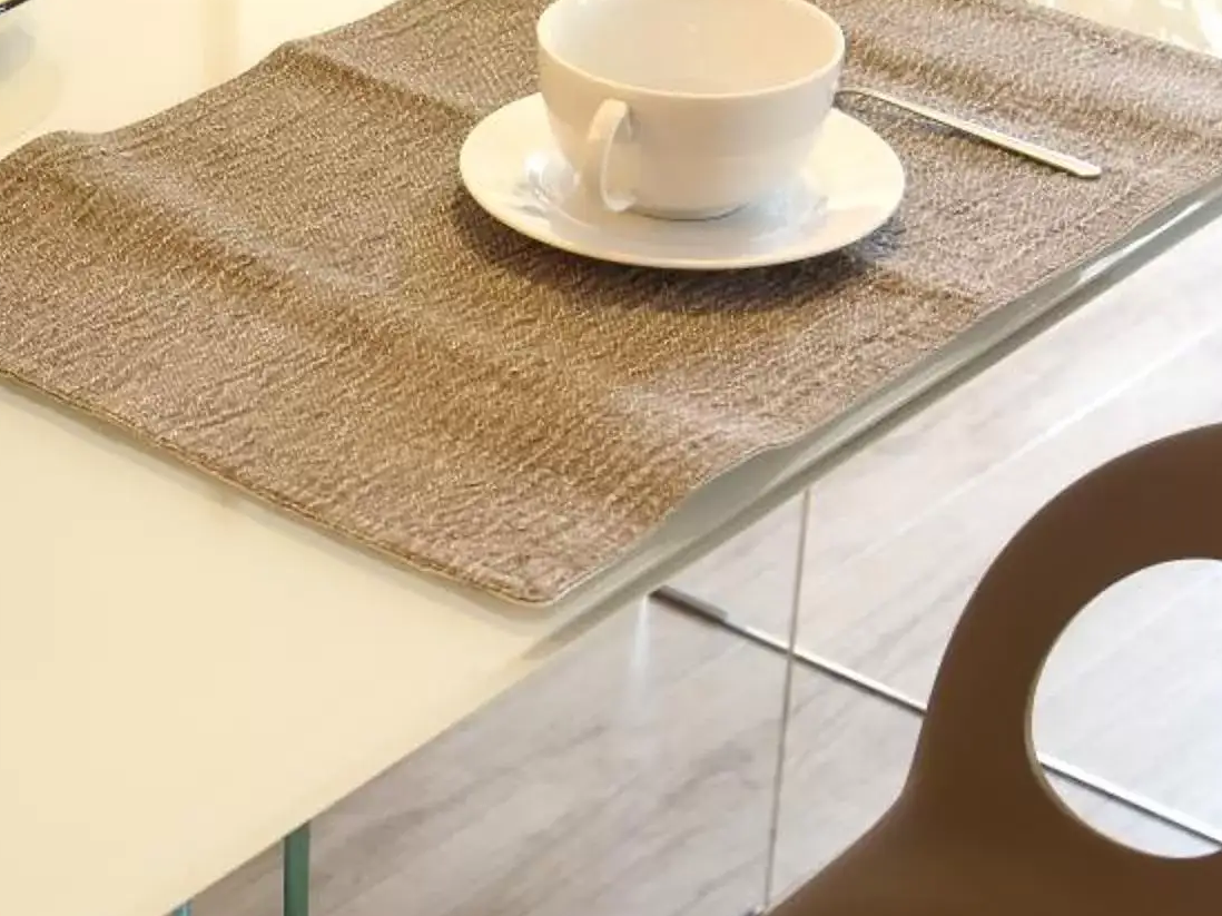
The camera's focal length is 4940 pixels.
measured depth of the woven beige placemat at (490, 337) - 1.63 meters
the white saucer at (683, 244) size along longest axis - 0.15 meters
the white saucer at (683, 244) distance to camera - 1.67 meters
